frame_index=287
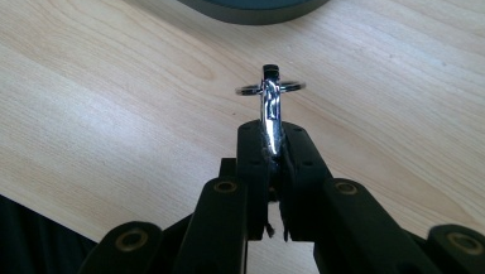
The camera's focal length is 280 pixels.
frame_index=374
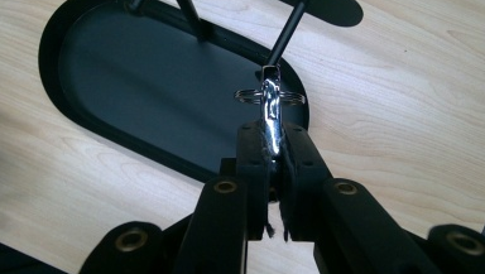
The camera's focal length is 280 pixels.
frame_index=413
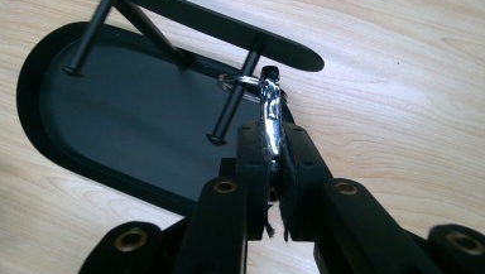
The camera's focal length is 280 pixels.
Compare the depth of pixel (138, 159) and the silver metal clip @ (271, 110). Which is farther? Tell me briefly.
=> Pixel (138, 159) sits farther back.
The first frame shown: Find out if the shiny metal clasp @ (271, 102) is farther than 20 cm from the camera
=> no
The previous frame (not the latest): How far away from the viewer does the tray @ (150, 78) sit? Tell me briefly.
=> Close to 31.5 cm.
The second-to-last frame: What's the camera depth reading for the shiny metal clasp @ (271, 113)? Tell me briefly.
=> 9.2 cm, roughly.
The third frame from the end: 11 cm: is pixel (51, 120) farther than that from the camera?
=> yes
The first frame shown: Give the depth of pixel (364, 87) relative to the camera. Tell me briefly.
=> About 16.8 cm.
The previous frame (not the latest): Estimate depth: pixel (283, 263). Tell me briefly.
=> 30.9 cm from the camera.
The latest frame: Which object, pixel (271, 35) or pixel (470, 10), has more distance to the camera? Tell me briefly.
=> Looks like pixel (470, 10).
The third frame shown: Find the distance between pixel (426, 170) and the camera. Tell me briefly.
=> 28.3 cm, roughly.
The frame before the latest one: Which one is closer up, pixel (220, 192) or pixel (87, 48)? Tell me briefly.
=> It looks like pixel (220, 192) is nearer.
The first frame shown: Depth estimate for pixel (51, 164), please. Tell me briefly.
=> The depth is 18.3 cm.
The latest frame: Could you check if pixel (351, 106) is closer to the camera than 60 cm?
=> yes
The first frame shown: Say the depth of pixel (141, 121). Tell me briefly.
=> 17.7 cm or so.
